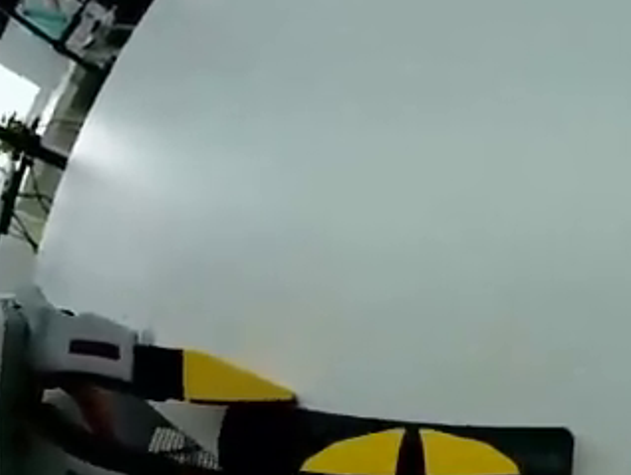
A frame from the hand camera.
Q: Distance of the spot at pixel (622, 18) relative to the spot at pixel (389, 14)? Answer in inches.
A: 5.4 inches
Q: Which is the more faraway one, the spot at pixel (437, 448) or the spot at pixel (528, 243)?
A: The spot at pixel (528, 243)
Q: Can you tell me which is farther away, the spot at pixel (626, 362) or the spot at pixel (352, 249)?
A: The spot at pixel (352, 249)
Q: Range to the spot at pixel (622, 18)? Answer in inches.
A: 5.0 inches
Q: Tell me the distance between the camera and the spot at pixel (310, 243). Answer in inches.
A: 8.0 inches
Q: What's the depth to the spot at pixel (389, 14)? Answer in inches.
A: 8.9 inches
